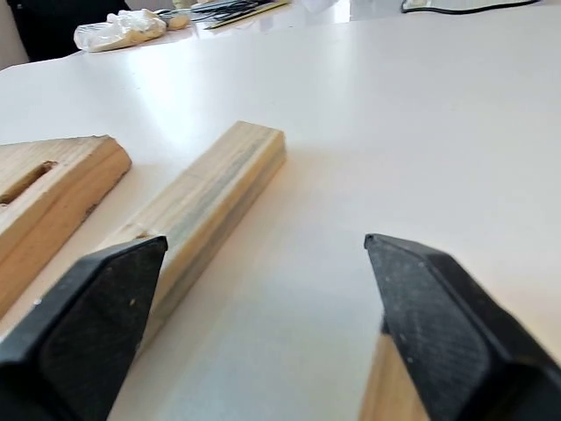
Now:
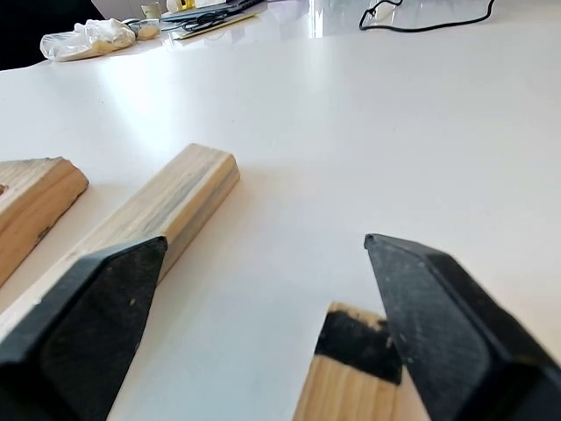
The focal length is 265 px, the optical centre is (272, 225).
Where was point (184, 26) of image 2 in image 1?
[214, 16]
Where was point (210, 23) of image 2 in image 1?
[241, 12]
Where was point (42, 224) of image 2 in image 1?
[89, 201]
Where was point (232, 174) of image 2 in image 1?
[280, 153]
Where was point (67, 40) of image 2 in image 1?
[101, 31]
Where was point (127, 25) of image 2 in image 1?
[158, 16]
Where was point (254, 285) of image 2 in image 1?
[314, 264]
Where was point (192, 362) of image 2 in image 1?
[254, 339]
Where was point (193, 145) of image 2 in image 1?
[241, 122]
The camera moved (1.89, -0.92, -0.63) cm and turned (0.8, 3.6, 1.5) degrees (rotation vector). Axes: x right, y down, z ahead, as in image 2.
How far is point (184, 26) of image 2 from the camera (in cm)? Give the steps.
Match in image 1: (214, 16)
Lens distortion: small
Corrected for the turn = (214, 16) rotated by (-0.8, -3.6, -1.5) degrees = (192, 20)
Parallax in x = 192 − 184 = 8 px, too small to triangulate
Depth ≈ 63.5 cm
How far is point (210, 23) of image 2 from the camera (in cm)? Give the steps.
Match in image 1: (241, 12)
Lens distortion: small
Corrected for the turn = (241, 12) rotated by (-0.8, -3.6, -1.5) degrees = (219, 17)
Parallax in x = 219 − 210 = 9 px, too small to triangulate
Depth ≈ 60.5 cm
